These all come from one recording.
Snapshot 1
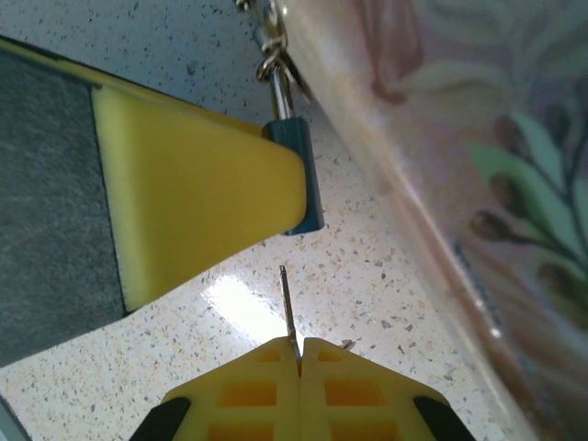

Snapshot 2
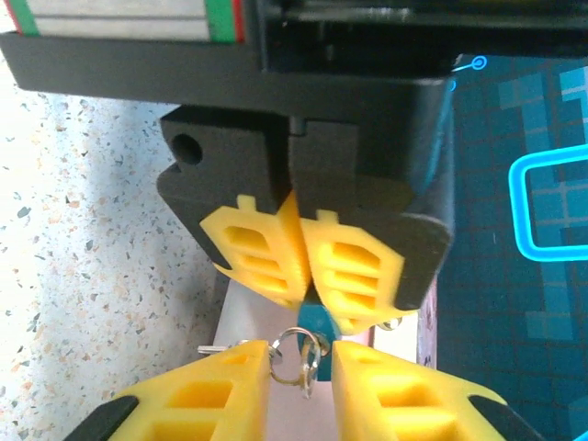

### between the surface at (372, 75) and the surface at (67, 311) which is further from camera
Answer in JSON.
{"value": "surface at (67, 311)"}

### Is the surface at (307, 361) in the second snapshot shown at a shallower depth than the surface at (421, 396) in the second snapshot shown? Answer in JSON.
{"value": false}

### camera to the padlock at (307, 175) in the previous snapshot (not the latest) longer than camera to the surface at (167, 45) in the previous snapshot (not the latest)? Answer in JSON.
{"value": false}

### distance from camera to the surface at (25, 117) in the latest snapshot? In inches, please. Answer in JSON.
{"value_in": 5.2}

